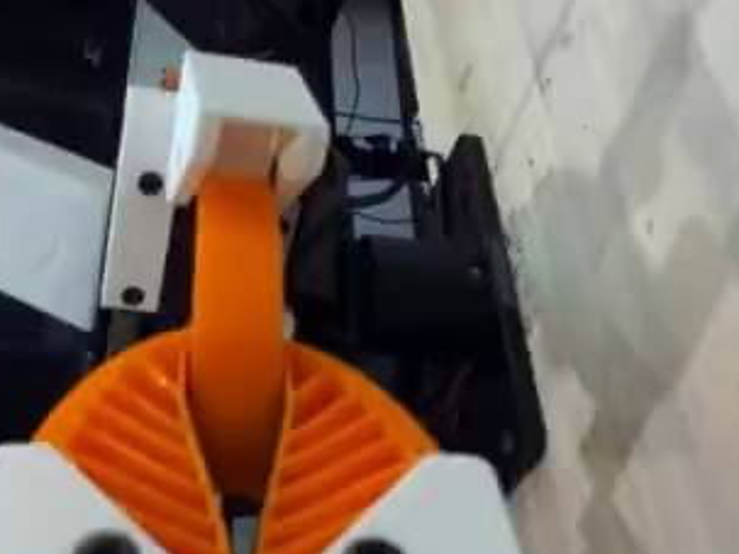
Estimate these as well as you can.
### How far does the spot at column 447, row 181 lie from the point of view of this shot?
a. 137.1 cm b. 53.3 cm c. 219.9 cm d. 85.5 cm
b. 53.3 cm

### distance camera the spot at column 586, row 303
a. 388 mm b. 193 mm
a. 388 mm

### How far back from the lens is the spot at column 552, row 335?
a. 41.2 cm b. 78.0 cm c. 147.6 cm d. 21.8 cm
a. 41.2 cm

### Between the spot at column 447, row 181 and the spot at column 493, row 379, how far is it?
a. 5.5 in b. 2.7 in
a. 5.5 in

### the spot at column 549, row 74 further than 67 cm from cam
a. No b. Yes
a. No

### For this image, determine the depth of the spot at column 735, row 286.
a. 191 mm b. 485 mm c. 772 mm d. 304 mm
d. 304 mm

